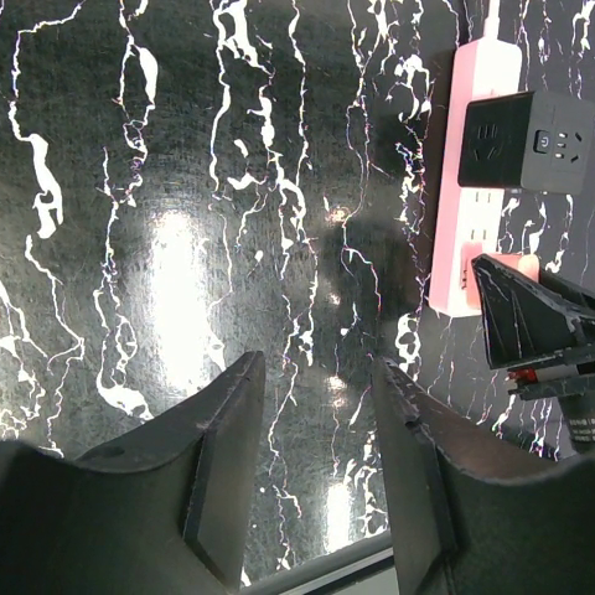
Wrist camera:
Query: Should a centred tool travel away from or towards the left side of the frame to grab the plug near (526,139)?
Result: away from
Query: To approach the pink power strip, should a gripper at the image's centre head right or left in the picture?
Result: right
